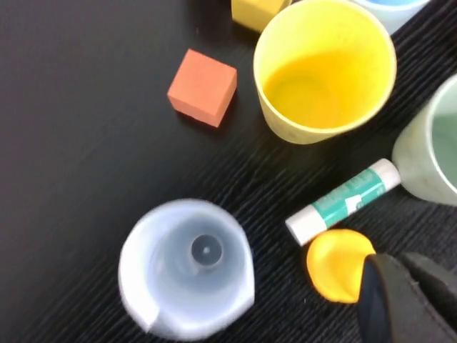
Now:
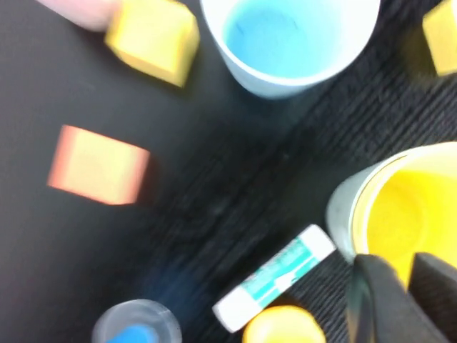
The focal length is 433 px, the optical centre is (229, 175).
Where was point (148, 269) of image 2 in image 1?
[225, 186]
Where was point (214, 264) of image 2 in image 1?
[284, 189]
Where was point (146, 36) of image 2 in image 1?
out of view
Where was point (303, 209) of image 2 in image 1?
[369, 149]
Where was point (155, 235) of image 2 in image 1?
[234, 158]
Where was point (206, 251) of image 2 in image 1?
[278, 178]
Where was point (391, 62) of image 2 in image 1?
[455, 33]
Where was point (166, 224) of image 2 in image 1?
[245, 150]
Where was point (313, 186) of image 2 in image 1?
[379, 130]
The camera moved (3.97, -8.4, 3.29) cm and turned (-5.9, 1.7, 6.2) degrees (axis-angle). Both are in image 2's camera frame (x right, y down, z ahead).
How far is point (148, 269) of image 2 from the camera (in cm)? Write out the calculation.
Same point in image 1: (225, 186)
Lens distortion: small
Corrected for the turn = (225, 186) rotated by (5.9, -1.7, -6.2) degrees = (211, 142)
Parallax in y = 142 - 269 = -127 px
Pixels from centre = 142 - 175 = -33 px
Depth = (focal length · move down - pixels from centre · move ahead) / parallax = (433 · (-8.4) - (-33) · 3.29) / (-127) = (-3637.2 - (-108.57)) / (-127) = -3528.63 / (-127) = 27.8 cm
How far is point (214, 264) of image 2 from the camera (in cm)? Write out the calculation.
Same point in image 1: (284, 189)
Lens distortion: small
Corrected for the turn = (284, 189) rotated by (5.9, -1.7, -6.2) degrees = (270, 139)
Parallax in y = 139 - 264 = -125 px
Pixels from centre = 139 - 175 = -36 px
Depth = (focal length · move down - pixels from centre · move ahead) / parallax = (433 · (-8.4) - (-36) · 3.29) / (-125) = (-3637.2 - (-118.44)) / (-125) = -3518.76 / (-125) = 28.2 cm
